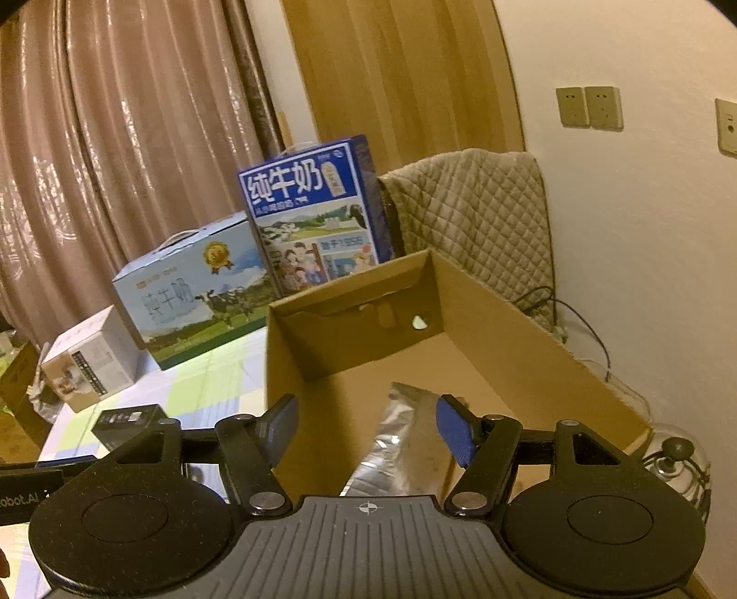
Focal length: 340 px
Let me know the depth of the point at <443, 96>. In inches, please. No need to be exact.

About 25 inches

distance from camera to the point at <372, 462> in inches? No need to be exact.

About 11 inches

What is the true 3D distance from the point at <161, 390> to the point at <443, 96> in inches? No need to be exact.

About 33 inches

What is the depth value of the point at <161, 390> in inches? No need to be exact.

About 21 inches

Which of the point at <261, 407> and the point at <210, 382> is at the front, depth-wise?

The point at <261, 407>

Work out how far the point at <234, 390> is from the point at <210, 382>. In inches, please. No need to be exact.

About 3 inches

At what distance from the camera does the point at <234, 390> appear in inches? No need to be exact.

About 19 inches

